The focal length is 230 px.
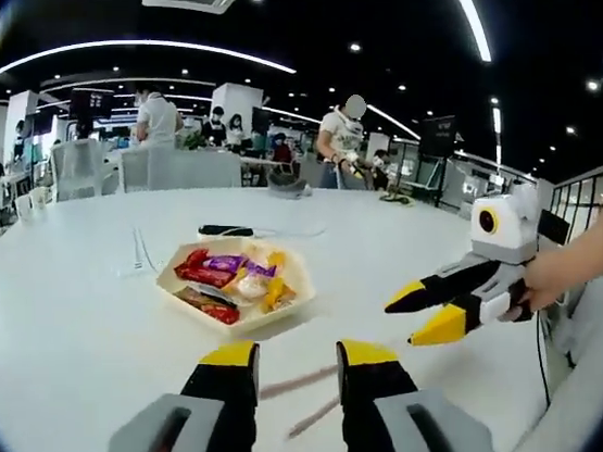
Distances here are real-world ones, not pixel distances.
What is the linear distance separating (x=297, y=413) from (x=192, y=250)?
0.286m

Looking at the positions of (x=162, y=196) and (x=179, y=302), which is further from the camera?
(x=162, y=196)

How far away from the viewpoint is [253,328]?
0.747ft

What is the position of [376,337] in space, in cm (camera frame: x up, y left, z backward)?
(-13.8, -9.5, -25.4)

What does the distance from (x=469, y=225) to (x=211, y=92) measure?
623.6 cm

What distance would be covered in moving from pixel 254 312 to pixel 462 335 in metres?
0.224

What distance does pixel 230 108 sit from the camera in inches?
184.71

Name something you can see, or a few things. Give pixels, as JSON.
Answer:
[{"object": "white table", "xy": [60, 326]}]

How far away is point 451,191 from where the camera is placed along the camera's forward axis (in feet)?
16.654

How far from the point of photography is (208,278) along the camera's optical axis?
29.3 centimetres

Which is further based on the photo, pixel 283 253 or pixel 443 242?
pixel 443 242

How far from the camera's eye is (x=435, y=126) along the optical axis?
5.394 feet

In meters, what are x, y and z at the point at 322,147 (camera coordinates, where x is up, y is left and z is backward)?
(0.569, -0.151, -1.593)

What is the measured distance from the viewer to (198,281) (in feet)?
0.959

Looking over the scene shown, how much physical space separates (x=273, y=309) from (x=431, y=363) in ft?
0.695

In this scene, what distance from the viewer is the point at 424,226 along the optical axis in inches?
35.19

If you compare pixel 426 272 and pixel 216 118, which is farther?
pixel 216 118

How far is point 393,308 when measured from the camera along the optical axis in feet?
0.645
